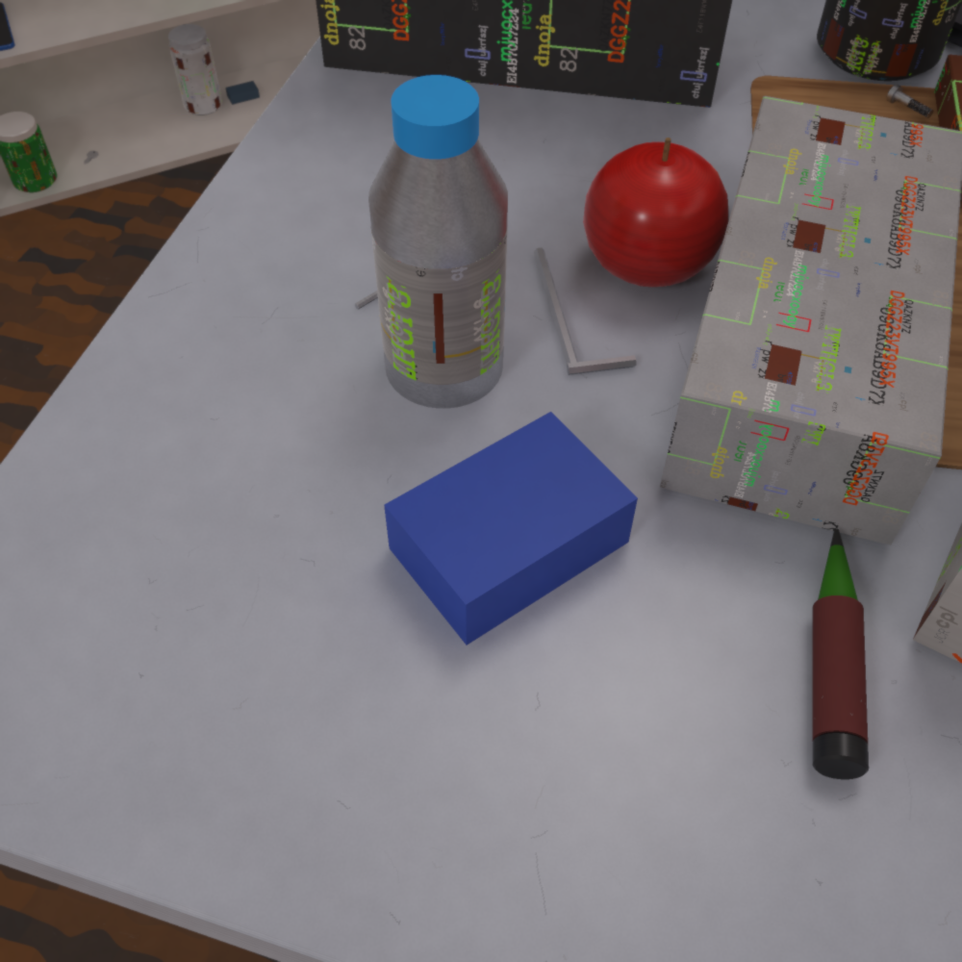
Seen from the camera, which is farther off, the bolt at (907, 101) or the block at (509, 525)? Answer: The bolt
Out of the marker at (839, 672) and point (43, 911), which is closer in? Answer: The marker at (839, 672)
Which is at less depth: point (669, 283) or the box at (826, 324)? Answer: The box at (826, 324)
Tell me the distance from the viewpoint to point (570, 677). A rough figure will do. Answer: About 0.37 m
